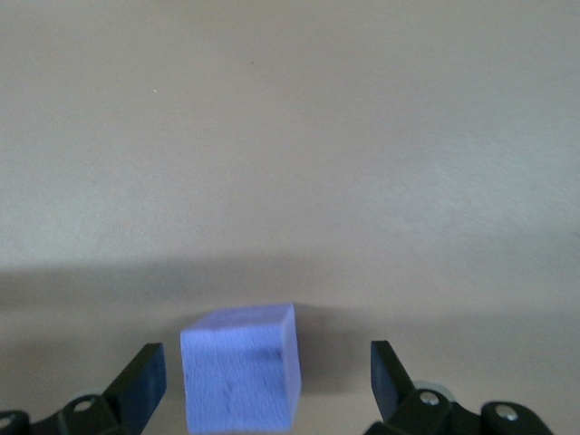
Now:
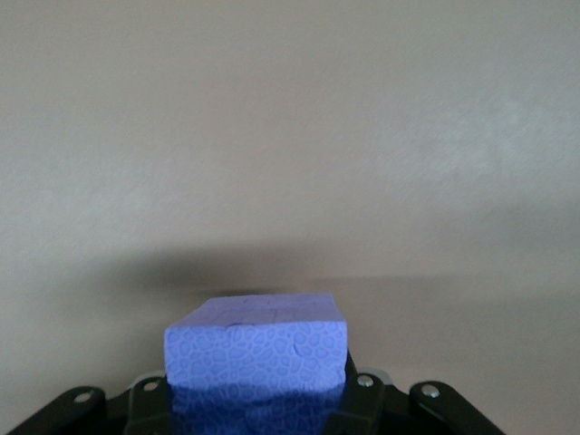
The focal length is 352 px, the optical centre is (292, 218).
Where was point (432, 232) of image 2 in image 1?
[358, 392]
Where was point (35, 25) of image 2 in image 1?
[9, 172]
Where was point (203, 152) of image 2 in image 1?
[150, 299]
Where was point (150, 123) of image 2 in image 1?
[104, 268]
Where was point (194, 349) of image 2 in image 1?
moved
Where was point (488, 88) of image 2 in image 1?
[412, 261]
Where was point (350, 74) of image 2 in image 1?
[286, 239]
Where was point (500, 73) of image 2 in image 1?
[423, 248]
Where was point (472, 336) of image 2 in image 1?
out of view
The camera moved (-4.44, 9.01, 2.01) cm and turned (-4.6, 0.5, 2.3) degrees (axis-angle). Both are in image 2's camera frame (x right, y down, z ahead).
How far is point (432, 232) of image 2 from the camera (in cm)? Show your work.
In image 1: (358, 392)
Lens distortion: small
Corrected for the turn = (358, 392) rotated by (4.6, -0.5, -2.3) degrees = (359, 355)
Shift in y = 355 - 232 = 123 px
Pixels from centre = 355 - 218 = 137 px
Depth = (focal length * move down - pixels from centre * move ahead) / shift = (352 * 9.01 - 137 * 2.01) / 123 = (3171.52 - 275.37) / 123 = 2896.15 / 123 = 23.5 cm
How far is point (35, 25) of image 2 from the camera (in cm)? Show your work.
In image 1: (9, 172)
Lens distortion: small
Corrected for the turn = (9, 172) rotated by (4.6, -0.5, -2.3) degrees = (-2, 154)
Shift in y = 154 - 25 = 129 px
Pixels from centre = 154 - 218 = -64 px
Depth = (focal length * move down - pixels from centre * move ahead) / shift = (352 * 9.01 - (-64) * 2.01) / 129 = (3171.52 - (-128.64)) / 129 = 3300.16 / 129 = 25.6 cm
